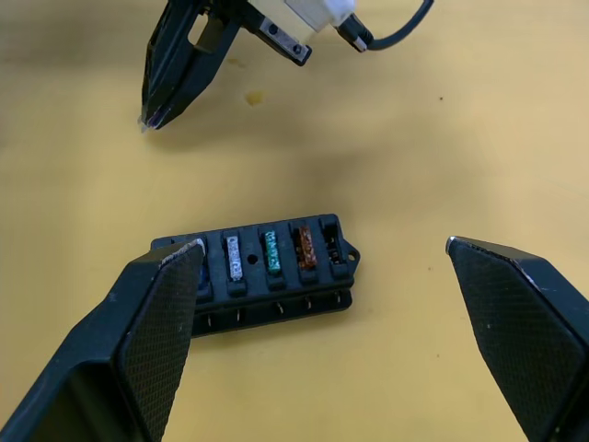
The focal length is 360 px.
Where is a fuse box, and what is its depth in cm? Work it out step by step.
Position in the image: (281, 271)
Edges: (251, 225), (268, 322)
Size in the image = sqrt((268 - 251)**2 + (322 - 225)**2) = 98 px
Physical size ~ 4.6 cm
Distance from the camera = focal length * physical size / size in the image = 360 * 4.6 / 98 = 16.9 cm
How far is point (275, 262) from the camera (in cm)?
15.9
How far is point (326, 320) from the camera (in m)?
0.18
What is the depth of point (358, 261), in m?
0.19
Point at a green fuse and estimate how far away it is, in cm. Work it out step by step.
Position in the image: (271, 235)
Edges: (269, 231), (275, 273)
Size in the image = sqrt((275 - 269)**2 + (273 - 231)**2) = 42 px
Physical size ~ 1.9 cm
Distance from the camera = focal length * physical size / size in the image = 360 * 1.9 / 42 = 16.3 cm
